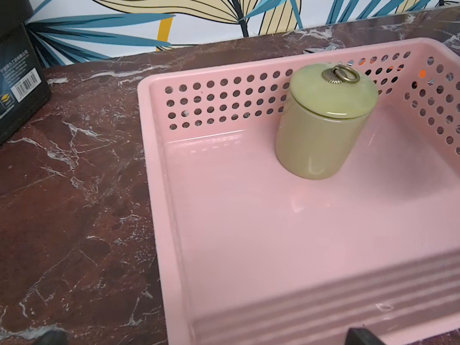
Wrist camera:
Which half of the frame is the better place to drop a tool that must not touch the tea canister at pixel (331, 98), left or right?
left
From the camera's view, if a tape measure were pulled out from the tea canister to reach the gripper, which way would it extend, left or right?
left
